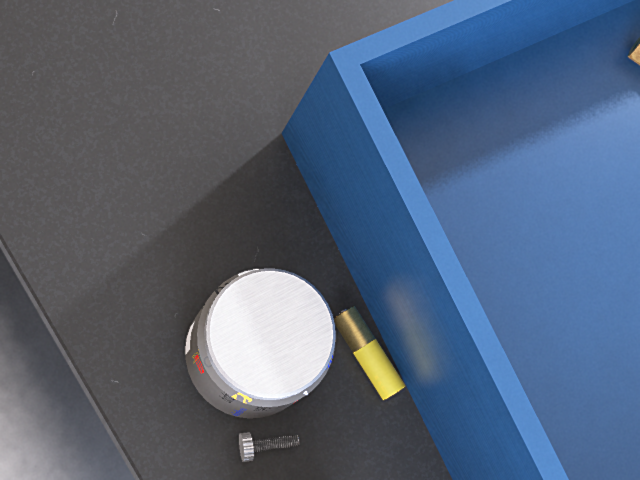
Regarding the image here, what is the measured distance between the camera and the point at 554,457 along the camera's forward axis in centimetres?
87.8

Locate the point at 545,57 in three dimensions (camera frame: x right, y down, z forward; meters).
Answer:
(0.166, -0.134, 1.117)

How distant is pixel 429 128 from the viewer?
1.09m

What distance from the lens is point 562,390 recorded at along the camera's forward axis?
106.4 centimetres

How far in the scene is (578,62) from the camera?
112.2cm

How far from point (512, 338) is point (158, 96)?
0.983ft

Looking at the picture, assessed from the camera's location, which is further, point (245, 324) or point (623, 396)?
point (623, 396)

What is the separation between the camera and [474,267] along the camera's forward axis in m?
1.07

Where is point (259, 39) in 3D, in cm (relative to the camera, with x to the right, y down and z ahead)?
(-4.3, -14.3, 108.1)

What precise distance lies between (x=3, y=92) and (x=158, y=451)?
26.6 centimetres

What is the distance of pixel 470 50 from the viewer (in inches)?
40.48

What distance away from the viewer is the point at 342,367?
1041 mm

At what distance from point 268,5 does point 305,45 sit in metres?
0.04

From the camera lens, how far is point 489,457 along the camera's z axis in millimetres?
947

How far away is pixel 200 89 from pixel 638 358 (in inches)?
14.33

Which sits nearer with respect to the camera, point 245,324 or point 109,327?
point 245,324

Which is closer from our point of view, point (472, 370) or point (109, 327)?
point (472, 370)
